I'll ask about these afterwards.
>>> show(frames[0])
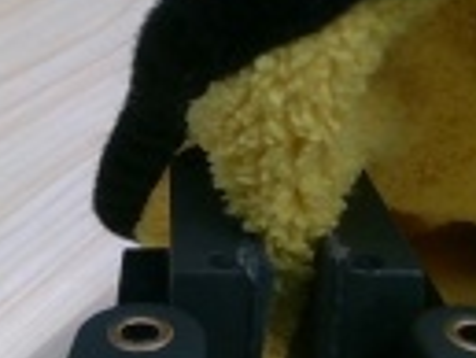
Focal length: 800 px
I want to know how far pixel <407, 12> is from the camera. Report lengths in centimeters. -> ~8.9 centimetres
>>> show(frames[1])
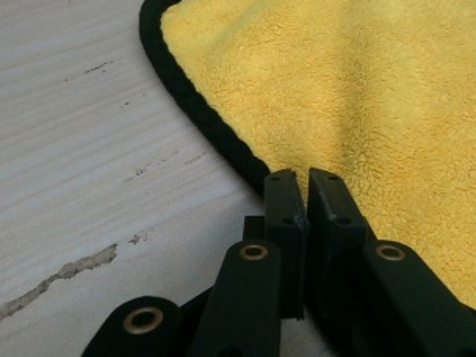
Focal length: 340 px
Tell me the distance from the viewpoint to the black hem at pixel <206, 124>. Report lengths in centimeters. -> ~13.5 centimetres
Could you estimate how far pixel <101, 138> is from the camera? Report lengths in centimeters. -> ~13.4 centimetres
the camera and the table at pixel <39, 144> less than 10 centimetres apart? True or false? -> false
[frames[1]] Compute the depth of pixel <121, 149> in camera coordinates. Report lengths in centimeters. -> ~13.1 centimetres
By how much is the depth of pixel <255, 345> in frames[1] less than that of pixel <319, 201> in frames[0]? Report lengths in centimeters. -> 4.1 centimetres
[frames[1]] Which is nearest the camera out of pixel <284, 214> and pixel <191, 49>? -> pixel <284, 214>
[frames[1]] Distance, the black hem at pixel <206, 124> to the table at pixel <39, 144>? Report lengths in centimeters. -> ~6.2 centimetres
